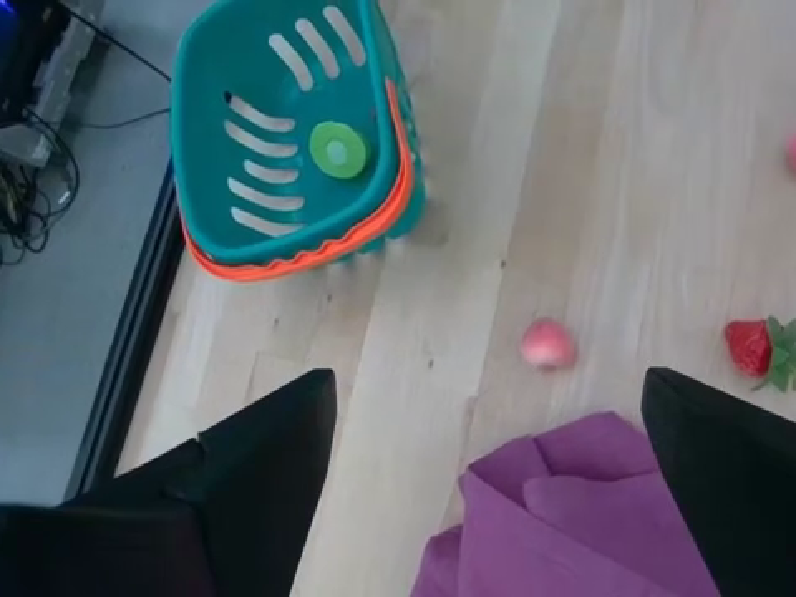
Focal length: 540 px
Horizontally in the photo, is the path from the basket near (296, 140) to the red toy strawberry near (775, 357) to the right or to the left?
right

Gripper stays still; the purple cloth near (571, 531) moves. Left or right in the image to align?
left

The purple cloth near (571, 531) stays put while the basket near (296, 140) is moved to it. Is that move closer to the camera or farther from the camera?
closer

Which way in the image, up or down, should the robot move the red toy strawberry near (775, 357) to put it at the basket near (296, 140)?
up

From the camera's point of view, does the basket near (296, 140) need to move closer or farther to get to the red toy strawberry near (775, 357)?
closer

The purple cloth near (571, 531) stays where it is. Does the red toy strawberry near (775, 357) need to move up or down in the image to get there?
down

